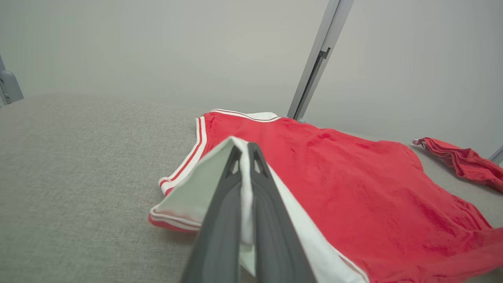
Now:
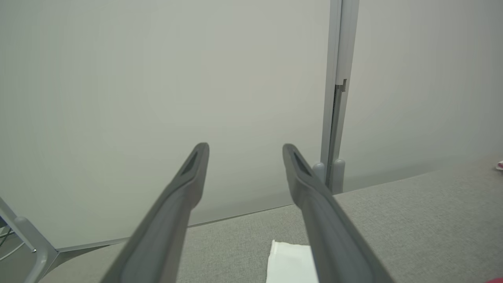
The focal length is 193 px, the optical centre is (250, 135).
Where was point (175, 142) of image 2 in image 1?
[169, 50]
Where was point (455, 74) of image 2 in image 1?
[416, 81]
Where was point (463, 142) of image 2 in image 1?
[404, 145]
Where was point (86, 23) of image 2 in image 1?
out of view
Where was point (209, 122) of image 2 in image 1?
[205, 42]
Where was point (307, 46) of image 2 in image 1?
[308, 5]
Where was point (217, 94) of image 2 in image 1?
[220, 18]
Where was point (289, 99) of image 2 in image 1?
[279, 48]
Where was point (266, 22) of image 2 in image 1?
out of view
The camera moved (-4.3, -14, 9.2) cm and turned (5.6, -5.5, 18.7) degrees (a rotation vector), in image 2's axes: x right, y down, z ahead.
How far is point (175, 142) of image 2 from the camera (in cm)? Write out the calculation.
In image 1: (169, 50)
Lens distortion: small
Corrected for the turn = (169, 50) rotated by (-5.6, 5.5, -18.7) degrees = (174, 99)
Disparity in y = 99 - 142 = -43 px
Pixels from centre = 99 - 135 = -36 px
Depth = (focal length · move down - pixels from centre · move ahead) / disparity = (193 · (-14) - (-36) · 9.2) / (-43) = (-2702 - (-331.2)) / (-43) = -2370.8 / (-43) = 55.1 cm
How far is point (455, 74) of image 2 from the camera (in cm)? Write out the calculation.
In image 1: (416, 81)
Lens distortion: too large to triangulate
Depth ≈ 55.2 cm
